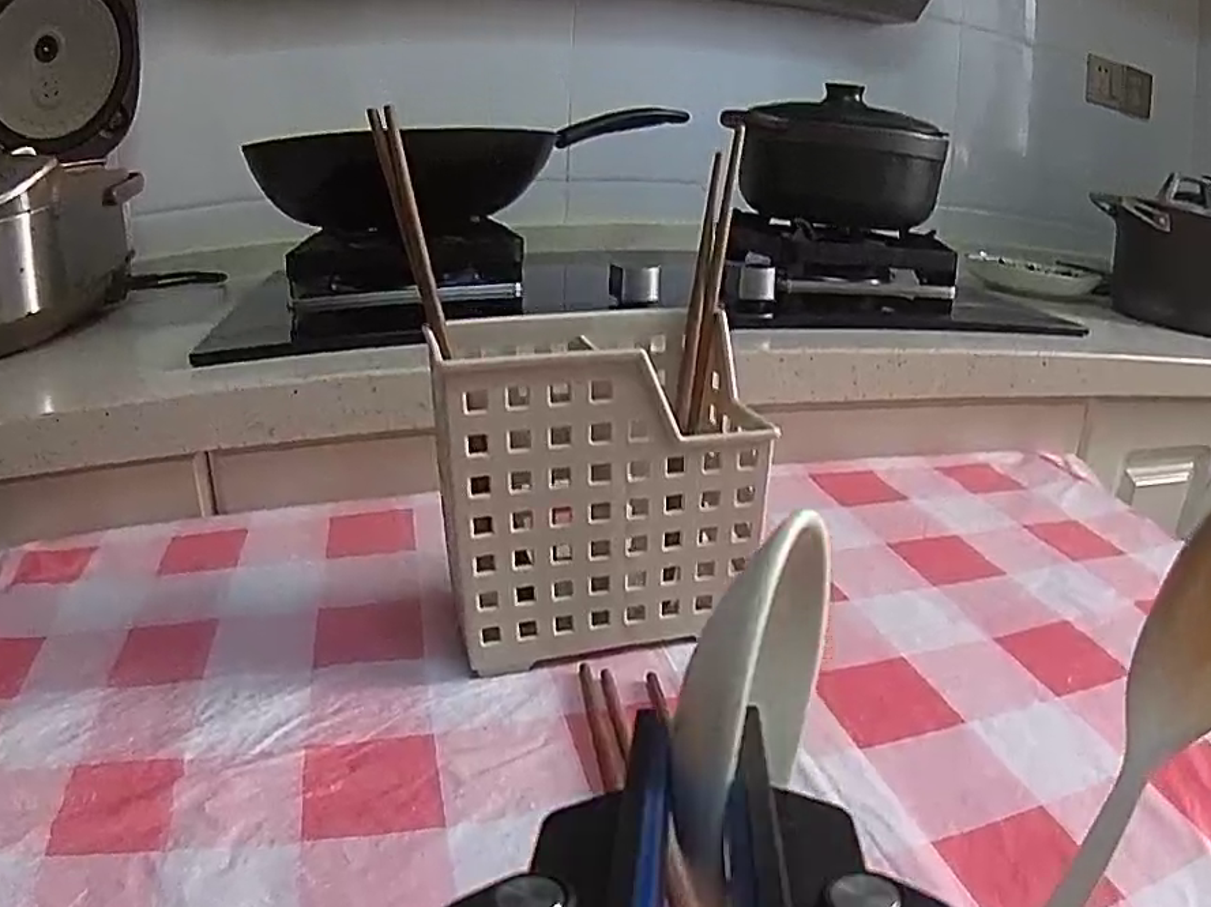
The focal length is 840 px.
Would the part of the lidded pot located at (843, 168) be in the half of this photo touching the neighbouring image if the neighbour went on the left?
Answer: No.
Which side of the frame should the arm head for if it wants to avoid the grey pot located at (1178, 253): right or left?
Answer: Left.
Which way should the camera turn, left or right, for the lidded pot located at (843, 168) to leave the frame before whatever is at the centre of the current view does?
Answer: Left.
